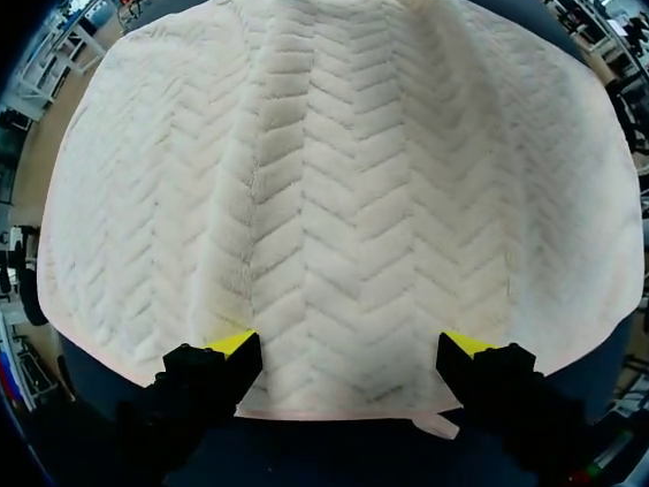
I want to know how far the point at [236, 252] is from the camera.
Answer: approx. 105 millimetres
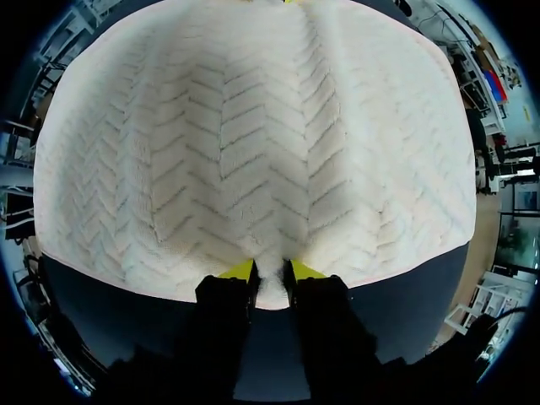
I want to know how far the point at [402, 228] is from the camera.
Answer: approx. 108 millimetres
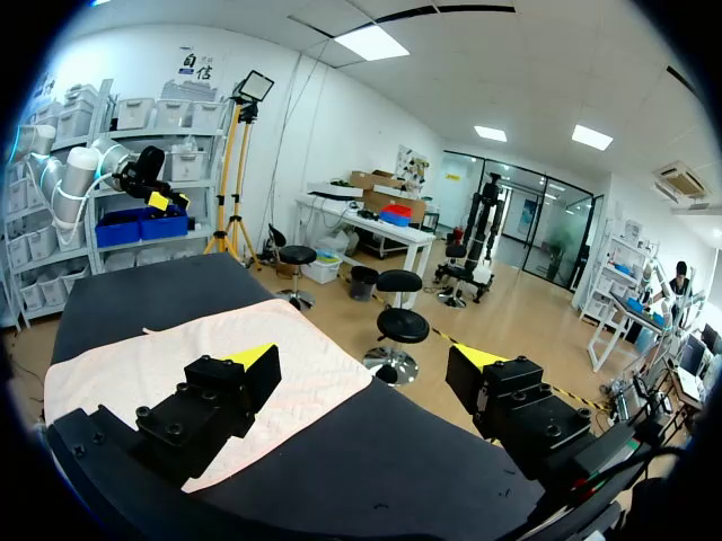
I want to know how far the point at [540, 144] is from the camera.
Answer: approx. 2272 millimetres
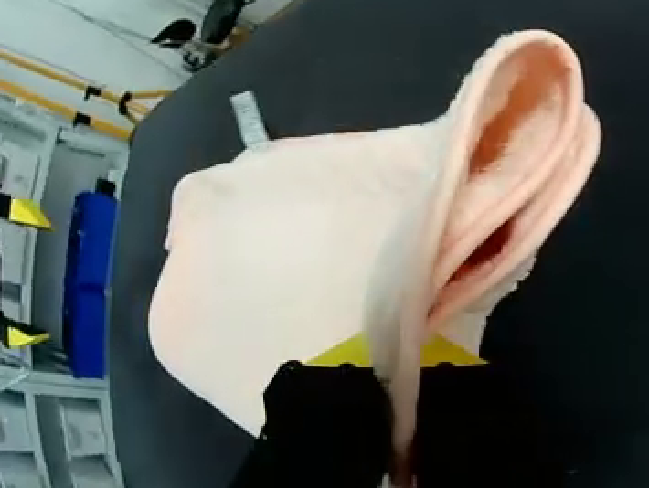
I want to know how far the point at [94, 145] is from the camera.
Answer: approx. 1584 millimetres
